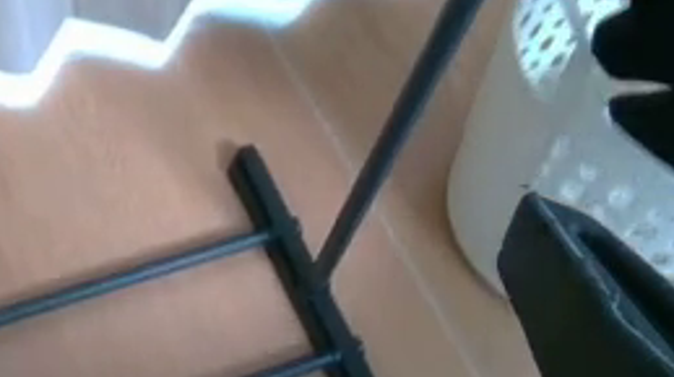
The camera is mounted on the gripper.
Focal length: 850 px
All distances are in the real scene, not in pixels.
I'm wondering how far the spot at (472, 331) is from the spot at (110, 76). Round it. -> around 0.56 m
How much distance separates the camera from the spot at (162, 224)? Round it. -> around 1.02 m
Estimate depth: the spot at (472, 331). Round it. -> around 1.04 m
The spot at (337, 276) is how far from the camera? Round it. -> around 1.04 m
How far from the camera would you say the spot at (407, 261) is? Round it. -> around 1.08 m
